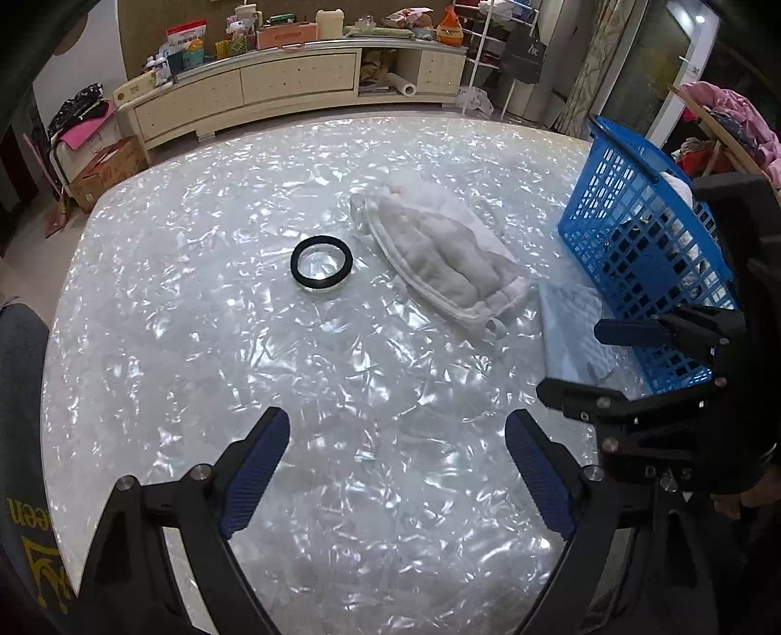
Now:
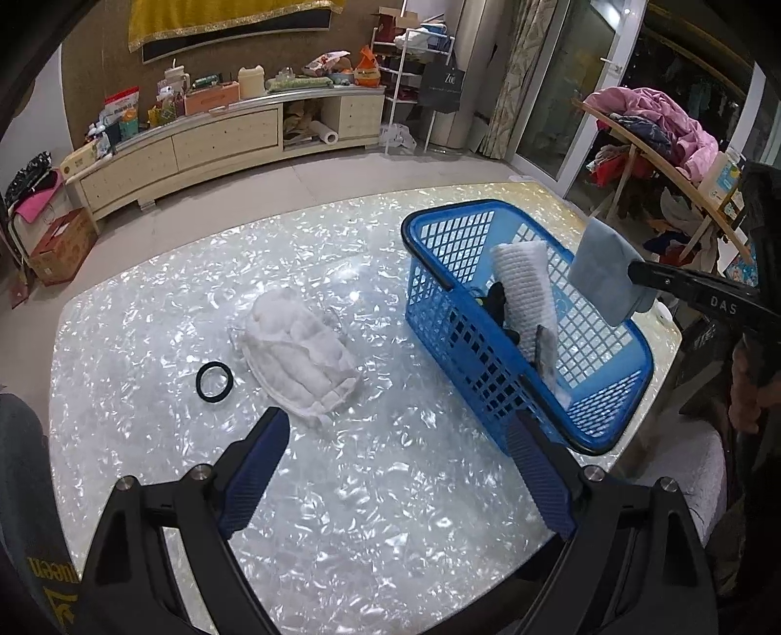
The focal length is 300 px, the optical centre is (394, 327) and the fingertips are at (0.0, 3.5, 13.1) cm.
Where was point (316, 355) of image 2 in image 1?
[481, 242]
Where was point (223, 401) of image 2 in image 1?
[333, 288]
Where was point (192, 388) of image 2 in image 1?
[281, 269]
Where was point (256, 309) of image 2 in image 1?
[391, 182]
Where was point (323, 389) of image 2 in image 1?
[491, 286]
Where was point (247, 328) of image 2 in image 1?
[384, 196]
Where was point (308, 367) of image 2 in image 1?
[472, 253]
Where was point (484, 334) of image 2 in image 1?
[692, 233]
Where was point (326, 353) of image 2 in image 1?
[490, 244]
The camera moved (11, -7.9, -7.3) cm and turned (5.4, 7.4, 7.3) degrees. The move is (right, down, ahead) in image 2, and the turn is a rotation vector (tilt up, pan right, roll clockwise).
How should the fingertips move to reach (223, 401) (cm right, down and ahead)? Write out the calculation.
Match in image 1: (333, 288)
Lens distortion: too large to triangulate
Estimated depth ≈ 27.4 cm
Right of the camera ≈ -18.2 cm
Down from the camera ≈ 7.9 cm
Offset = (right, down, depth) − fingertips = (-18.2, 7.9, 27.4) − (0.0, 3.5, 13.1) = (-18.2, 4.4, 14.3) cm
Between the fingers? no
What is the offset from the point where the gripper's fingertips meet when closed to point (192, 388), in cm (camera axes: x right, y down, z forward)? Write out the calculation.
Match in image 1: (281, 269)
Lens distortion: too large to triangulate
Estimated depth ≈ 27.2 cm
Right of the camera ≈ -22.5 cm
Down from the camera ≈ 6.8 cm
Offset = (right, down, depth) − fingertips = (-22.5, 6.8, 27.2) − (0.0, 3.5, 13.1) = (-22.5, 3.3, 14.1) cm
Between the fingers? no
